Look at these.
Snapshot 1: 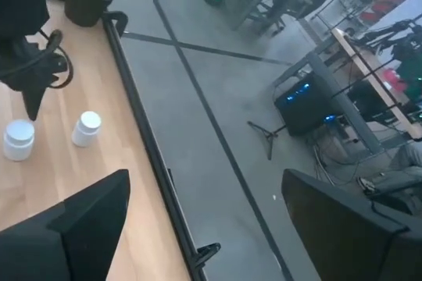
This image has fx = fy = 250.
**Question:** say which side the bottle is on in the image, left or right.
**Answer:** Left.

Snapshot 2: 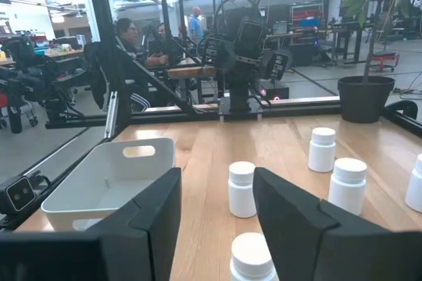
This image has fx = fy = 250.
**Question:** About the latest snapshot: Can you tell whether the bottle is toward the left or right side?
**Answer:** Right.

